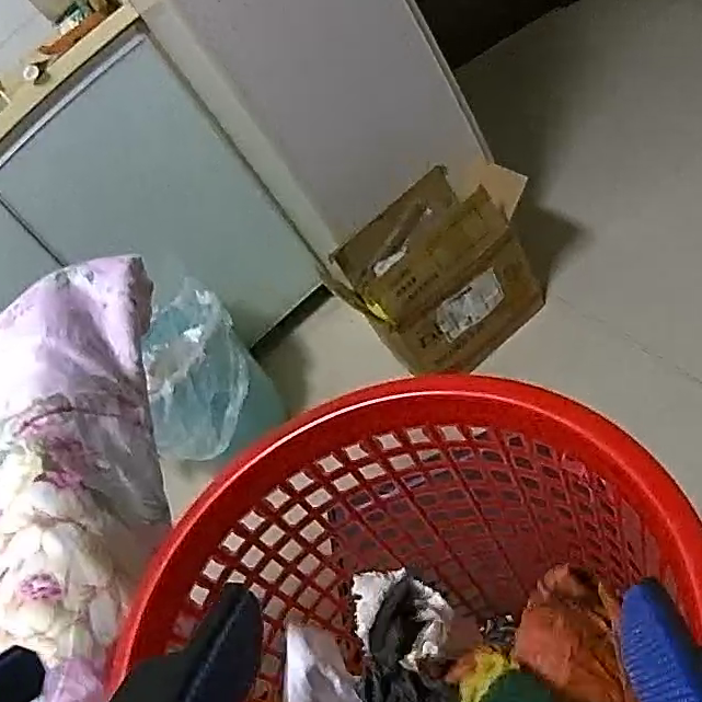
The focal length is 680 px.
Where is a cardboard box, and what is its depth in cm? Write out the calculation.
Position in the image: (438, 274)
Opposite edges: (378, 333), (514, 212)
Size in pixels = √((514 − 378)² + (333 − 212)²) = 182 px
Real size ≈ 29.0 cm
Depth = focal length × real size ÷ size in pixels = 680 × 29.0 ÷ 182 = 108.4 cm
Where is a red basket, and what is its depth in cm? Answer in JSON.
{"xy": [475, 482], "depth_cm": 25.2}
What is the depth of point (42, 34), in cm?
119.0
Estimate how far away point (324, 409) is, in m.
0.242
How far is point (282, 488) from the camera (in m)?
0.250
